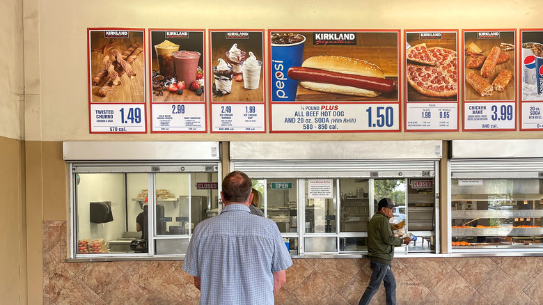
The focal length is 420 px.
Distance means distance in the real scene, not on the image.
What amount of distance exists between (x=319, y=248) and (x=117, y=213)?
9.83ft

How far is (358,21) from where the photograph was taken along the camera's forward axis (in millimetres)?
6066

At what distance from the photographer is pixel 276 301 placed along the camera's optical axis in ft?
19.5

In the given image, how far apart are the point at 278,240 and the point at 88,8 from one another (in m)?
4.86

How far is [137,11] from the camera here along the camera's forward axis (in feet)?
19.6

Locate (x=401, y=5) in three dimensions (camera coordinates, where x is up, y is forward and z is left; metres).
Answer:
(2.15, 6.10, -1.90)

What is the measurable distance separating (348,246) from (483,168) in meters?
2.26

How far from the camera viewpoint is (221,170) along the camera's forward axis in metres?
5.99

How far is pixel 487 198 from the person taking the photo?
6.25 m

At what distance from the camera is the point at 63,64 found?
592 centimetres

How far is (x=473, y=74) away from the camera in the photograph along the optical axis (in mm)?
6094

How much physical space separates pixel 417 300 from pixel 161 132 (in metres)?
4.39

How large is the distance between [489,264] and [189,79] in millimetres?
5071

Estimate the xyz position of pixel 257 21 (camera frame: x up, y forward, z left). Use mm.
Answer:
(1895, 6027, 196)

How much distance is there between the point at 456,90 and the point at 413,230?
214cm

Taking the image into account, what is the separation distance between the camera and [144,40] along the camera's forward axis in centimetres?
596

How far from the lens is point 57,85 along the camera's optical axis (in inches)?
233

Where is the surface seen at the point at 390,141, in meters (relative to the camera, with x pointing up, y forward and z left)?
(0.15, 5.92, -1.69)
